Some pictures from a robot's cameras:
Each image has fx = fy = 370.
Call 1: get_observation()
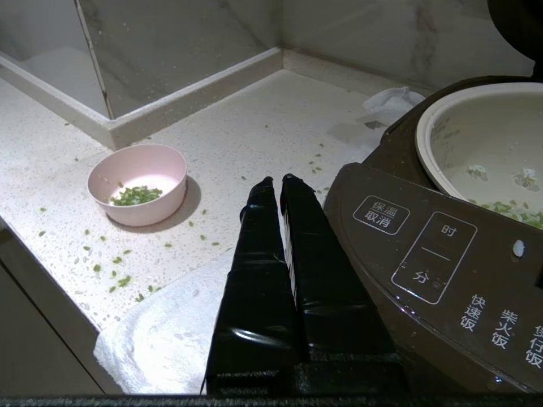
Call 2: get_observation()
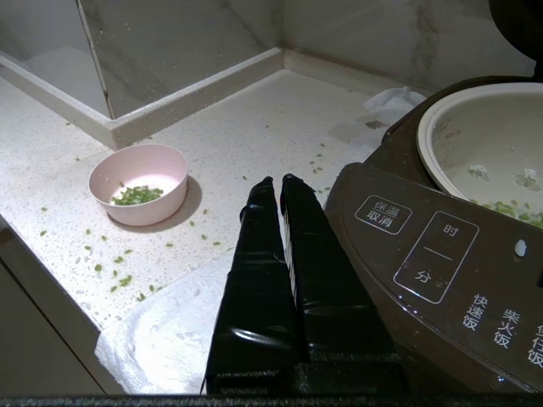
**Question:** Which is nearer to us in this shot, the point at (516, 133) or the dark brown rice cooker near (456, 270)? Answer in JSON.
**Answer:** {"estimate": "dark brown rice cooker near (456, 270)"}

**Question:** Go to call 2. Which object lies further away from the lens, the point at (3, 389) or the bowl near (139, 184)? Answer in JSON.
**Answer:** {"estimate": "point at (3, 389)"}

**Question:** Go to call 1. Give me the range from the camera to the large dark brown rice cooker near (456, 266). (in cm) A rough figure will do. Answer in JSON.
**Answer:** {"estimate_cm": 15}

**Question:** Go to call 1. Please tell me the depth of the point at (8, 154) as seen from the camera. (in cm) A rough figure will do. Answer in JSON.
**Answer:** {"estimate_cm": 52}

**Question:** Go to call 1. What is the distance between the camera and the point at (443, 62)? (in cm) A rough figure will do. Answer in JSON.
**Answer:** {"estimate_cm": 59}

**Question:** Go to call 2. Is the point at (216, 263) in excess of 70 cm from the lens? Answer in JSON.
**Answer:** {"estimate": false}

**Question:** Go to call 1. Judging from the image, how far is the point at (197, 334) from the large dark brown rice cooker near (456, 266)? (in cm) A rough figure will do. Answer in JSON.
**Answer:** {"estimate_cm": 24}

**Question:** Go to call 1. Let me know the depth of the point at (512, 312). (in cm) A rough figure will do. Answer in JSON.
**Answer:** {"estimate_cm": 13}

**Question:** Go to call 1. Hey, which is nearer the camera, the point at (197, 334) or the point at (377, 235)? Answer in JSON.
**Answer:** {"estimate": "point at (377, 235)"}

